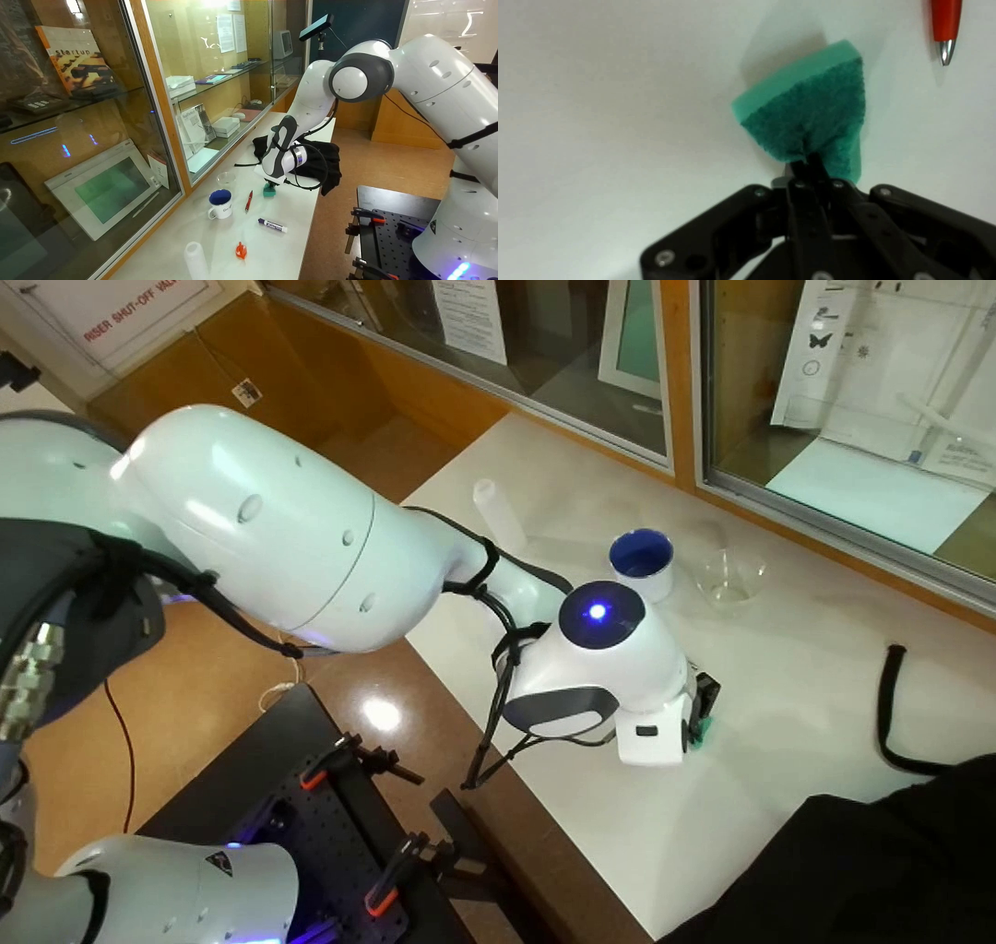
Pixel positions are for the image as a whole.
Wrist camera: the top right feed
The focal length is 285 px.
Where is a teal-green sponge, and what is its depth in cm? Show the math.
Location: (821, 105)
Opposite edges: (732, 103), (865, 112)
Apparent size = √((865 - 732)² + (112 - 103)²) = 133 px
Actual size ≈ 6.9 cm
Depth = focal length · actual size / apparent size = 285 · 6.9 / 133 = 14.8 cm
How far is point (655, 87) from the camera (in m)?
0.14
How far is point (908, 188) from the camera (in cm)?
20.9
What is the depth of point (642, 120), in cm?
15.1
